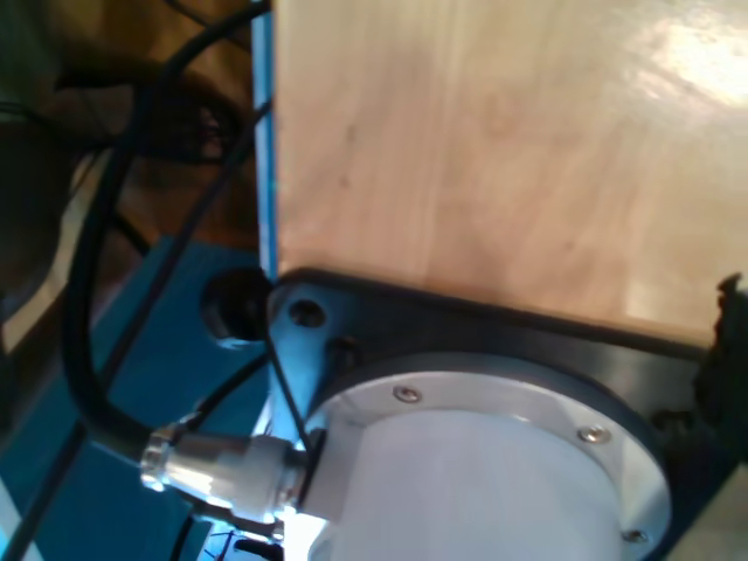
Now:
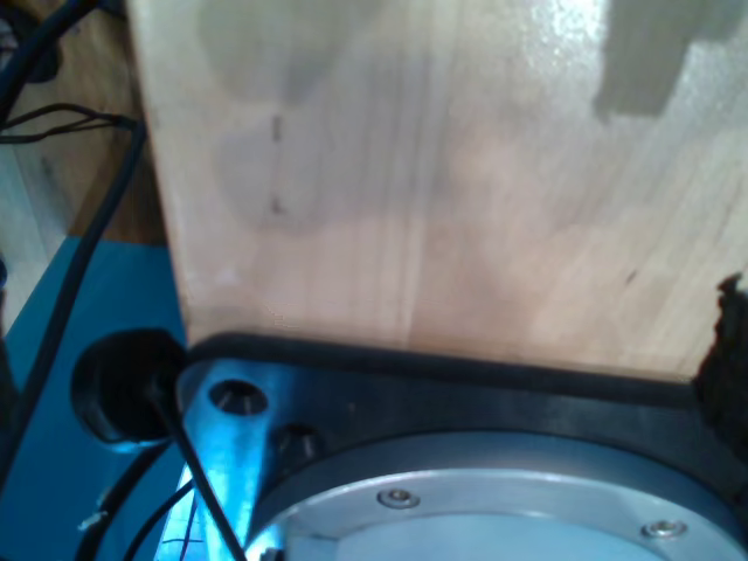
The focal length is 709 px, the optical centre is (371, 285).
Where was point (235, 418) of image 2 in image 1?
[303, 330]
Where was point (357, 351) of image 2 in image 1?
[389, 288]
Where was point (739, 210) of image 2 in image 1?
[635, 205]
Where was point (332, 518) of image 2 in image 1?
[363, 407]
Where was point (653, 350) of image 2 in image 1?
[588, 301]
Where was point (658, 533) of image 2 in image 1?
[590, 438]
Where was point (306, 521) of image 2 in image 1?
[345, 409]
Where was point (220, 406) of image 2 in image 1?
[294, 320]
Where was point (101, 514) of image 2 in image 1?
[196, 413]
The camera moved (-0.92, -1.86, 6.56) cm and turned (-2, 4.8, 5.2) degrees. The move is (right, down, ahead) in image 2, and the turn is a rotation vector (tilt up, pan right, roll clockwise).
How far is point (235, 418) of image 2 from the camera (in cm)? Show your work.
Same point in image 1: (303, 330)
Lens distortion: small
Corrected for the turn = (303, 330) rotated by (2, -4.8, -5.2) degrees = (246, 314)
Parallax in y = 314 − 418 = -104 px
Pixels from centre = 314 − 285 = 29 px
Depth = (focal length × move down − pixels from centre × move ahead) ÷ parallax = (709 × (-1.86) − 29 × 6.56) ÷ (-104) = (-1318.74 − 190.24) ÷ (-104) = -1508.98 ÷ (-104) = 14.5 cm
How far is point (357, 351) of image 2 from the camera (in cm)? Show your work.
Same point in image 1: (389, 288)
Lens distortion: small
Corrected for the turn = (389, 288) rotated by (2, -4.8, -5.2) degrees = (329, 264)
Parallax in y = 264 − 351 = -87 px
Pixels from centre = 264 − 285 = -21 px
Depth = (focal length × move down − pixels from centre × move ahead) ÷ parallax = (709 × (-1.86) − (-21) × 6.56) ÷ (-87) = (-1318.74 − (-137.76)) ÷ (-87) = -1180.98 ÷ (-87) = 13.6 cm
